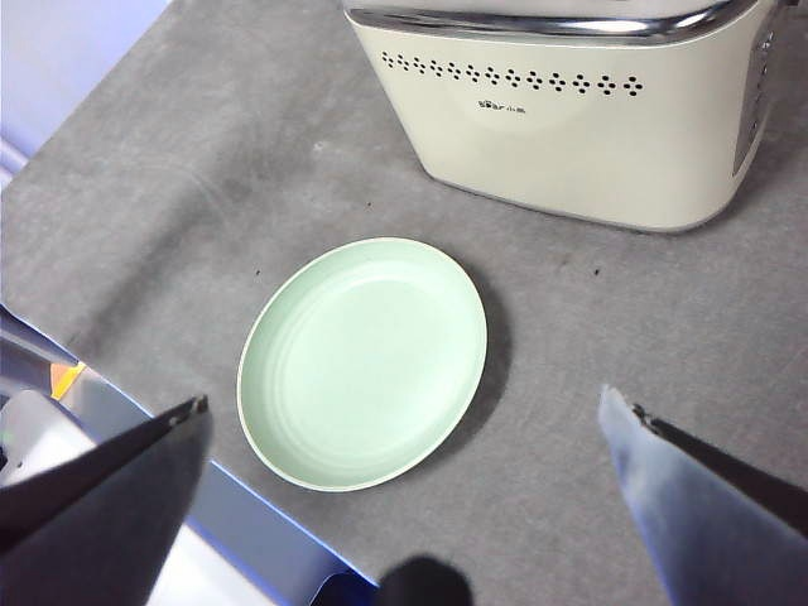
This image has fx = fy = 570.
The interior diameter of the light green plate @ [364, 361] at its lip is 19 cm.
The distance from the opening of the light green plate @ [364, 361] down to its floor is 2 cm.
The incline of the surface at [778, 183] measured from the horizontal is 0°.
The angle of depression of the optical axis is 54°.
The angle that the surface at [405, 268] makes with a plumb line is 56°.
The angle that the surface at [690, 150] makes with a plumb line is 0°.
